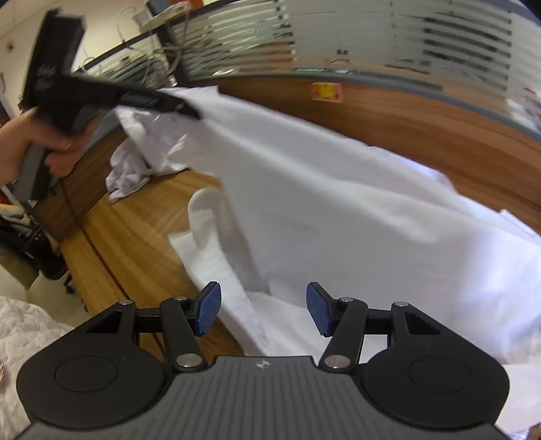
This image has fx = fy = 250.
<question>Now find how far the surface at (277,72) is from the surface at (113,87). No need to be exact.</question>
<answer>48 cm</answer>
<question>How far is the surface at (351,336) from me, looking through this camera? No need to be exact.</question>
<answer>7 cm</answer>
<question>Q: distance between the surface at (446,85) and the surface at (88,113)? No need to be exact.</question>
<answer>50 cm</answer>
<question>Let me know the depth of the surface at (209,317). No need to be exact.</question>
<answer>10 cm</answer>
<question>checking depth order, the surface at (277,72) or the surface at (446,85) nearer the camera?</question>
<answer>the surface at (446,85)</answer>
<question>Please identify which of the surface at (420,50) and the surface at (88,113) is nearest the camera.</question>
<answer>the surface at (88,113)</answer>
<question>i need the depth for the surface at (113,87)
No need to be exact.</question>
<answer>15 cm</answer>
<question>Judging from the image, how far is the surface at (420,50) from the surface at (351,336)? No need to be exact.</question>
<answer>47 cm</answer>
